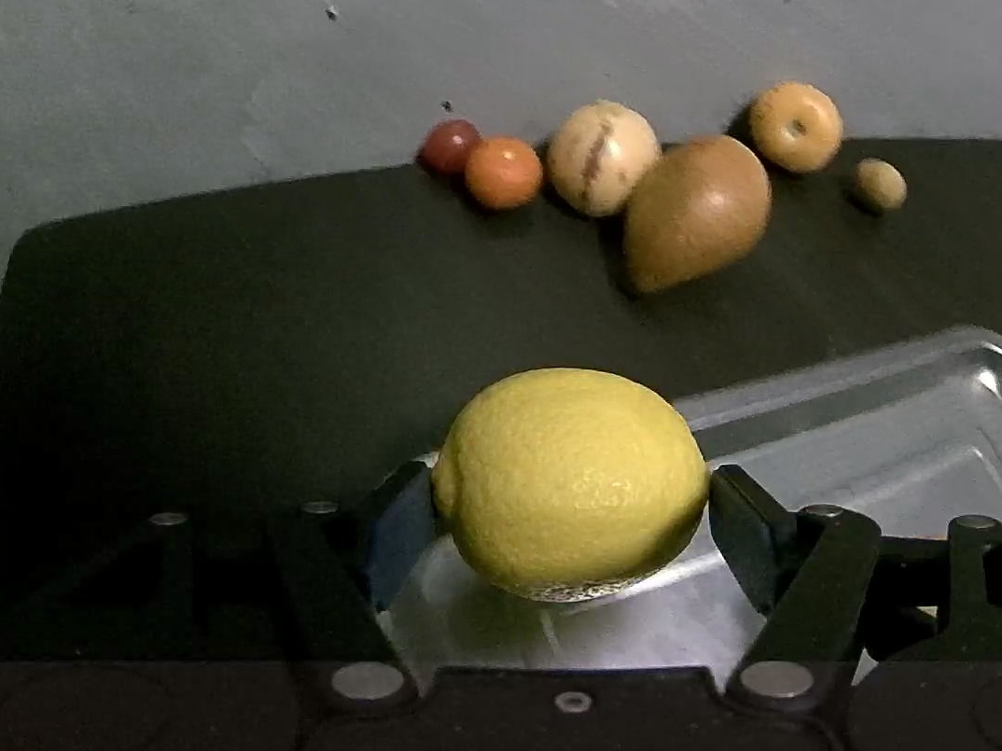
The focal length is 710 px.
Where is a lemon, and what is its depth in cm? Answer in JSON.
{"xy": [567, 483], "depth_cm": 13.4}
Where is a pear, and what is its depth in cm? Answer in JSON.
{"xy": [702, 205], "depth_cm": 27.3}
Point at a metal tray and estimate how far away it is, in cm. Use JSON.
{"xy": [925, 433], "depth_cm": 27.5}
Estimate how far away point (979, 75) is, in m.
0.407
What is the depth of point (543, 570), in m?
0.135
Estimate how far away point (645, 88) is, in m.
0.338
